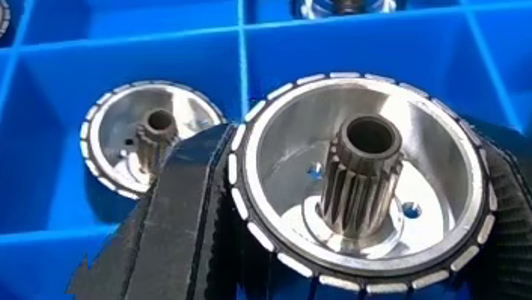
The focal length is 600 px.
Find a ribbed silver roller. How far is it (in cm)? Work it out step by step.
Position in the image: (360, 205)
Edge pixels: (244, 227), (492, 193)
Apparent size = √((492 - 244)² + (227 - 193)²) = 250 px
Physical size ≈ 3.2 cm
Depth = focal length · physical size / apparent size = 600 · 3.2 / 250 = 7.7 cm
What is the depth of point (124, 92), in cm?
13.9
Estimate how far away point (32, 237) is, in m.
0.107
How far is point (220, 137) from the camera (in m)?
0.089
